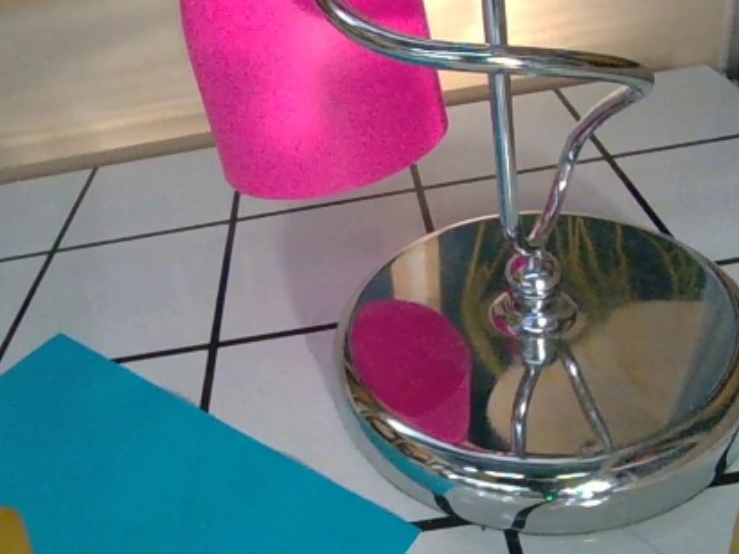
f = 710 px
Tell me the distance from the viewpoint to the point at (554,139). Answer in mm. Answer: Judging by eye, the point at (554,139) is 406 mm from the camera.
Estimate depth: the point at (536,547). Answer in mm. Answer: The point at (536,547) lies at roughly 205 mm from the camera.
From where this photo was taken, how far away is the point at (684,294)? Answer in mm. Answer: Judging by eye, the point at (684,294) is 251 mm from the camera.
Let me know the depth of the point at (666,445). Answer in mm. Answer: The depth of the point at (666,445) is 203 mm.
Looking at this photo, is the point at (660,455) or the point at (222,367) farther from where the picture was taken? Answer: Measured from the camera, the farther of the point at (660,455) and the point at (222,367) is the point at (222,367).
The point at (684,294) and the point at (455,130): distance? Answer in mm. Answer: From the point at (684,294) to the point at (455,130) it is 213 mm.
